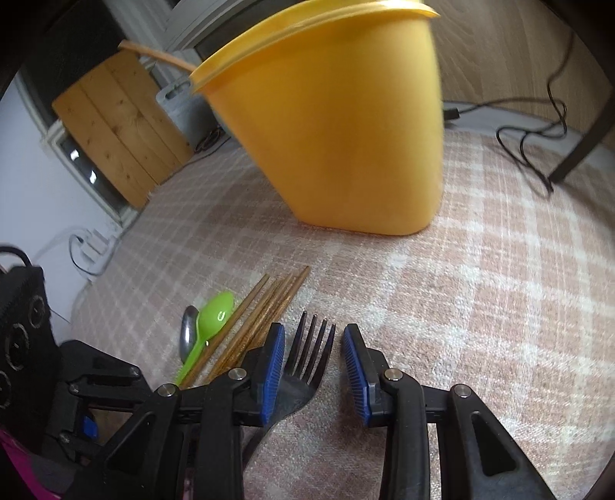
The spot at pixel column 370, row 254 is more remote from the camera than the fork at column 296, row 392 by 3 centimetres.
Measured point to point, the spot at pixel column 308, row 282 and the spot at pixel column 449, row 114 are 25 centimetres apart.
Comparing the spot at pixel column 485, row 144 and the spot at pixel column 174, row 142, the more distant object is the spot at pixel column 174, row 142.
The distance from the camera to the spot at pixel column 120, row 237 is 45 centimetres.
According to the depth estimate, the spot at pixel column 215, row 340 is 16 centimetres from the camera.
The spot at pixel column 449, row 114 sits 20 centimetres from the camera.
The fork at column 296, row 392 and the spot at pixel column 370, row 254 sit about 10 centimetres from each other.
